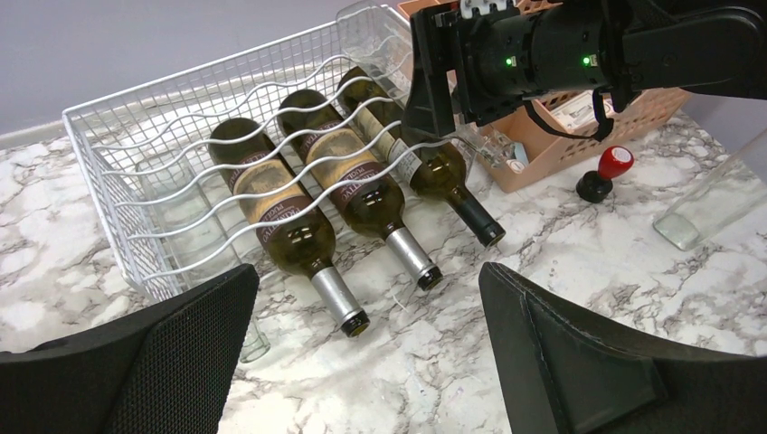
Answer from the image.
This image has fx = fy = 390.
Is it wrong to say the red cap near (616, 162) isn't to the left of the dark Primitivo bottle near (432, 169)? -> no
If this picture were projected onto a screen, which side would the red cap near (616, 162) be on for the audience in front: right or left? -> right
